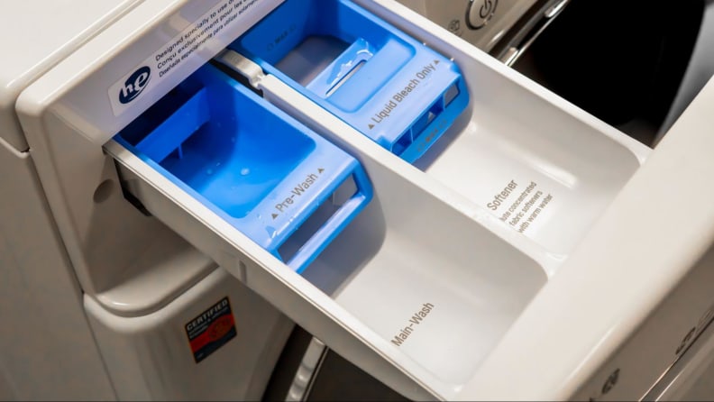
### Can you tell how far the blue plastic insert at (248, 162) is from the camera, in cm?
about 71.9 centimeters

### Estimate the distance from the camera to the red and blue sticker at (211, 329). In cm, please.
about 82.2 centimeters

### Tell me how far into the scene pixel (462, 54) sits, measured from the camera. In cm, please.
about 70.7 centimeters

